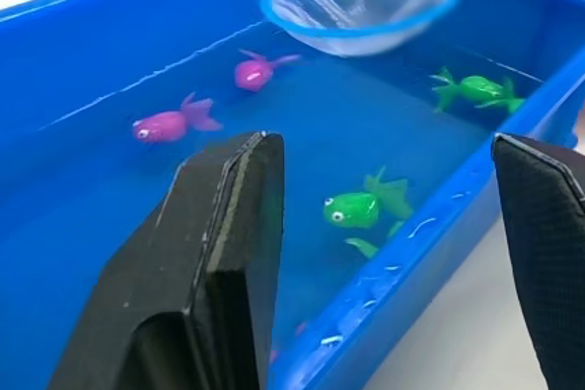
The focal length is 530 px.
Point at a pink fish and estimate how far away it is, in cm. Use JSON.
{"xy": [170, 126], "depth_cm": 24.5}
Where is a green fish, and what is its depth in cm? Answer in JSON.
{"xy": [483, 92], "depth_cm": 29.0}
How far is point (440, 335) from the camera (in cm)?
19.2
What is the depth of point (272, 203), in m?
0.08
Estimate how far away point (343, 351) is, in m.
0.12
